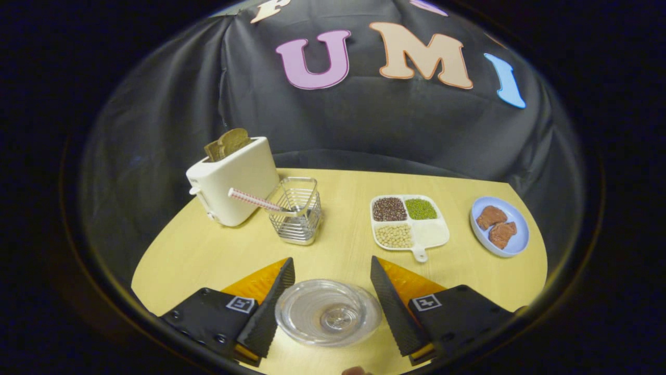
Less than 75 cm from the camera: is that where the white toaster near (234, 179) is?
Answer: yes
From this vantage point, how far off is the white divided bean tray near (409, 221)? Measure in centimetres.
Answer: 30.6 cm from the camera.
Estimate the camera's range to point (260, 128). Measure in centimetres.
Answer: About 68.2 cm from the camera.
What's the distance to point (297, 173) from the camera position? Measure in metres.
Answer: 0.523 m.
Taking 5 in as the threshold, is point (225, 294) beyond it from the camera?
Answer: no
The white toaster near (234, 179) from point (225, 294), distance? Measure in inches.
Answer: It's about 11.7 in.
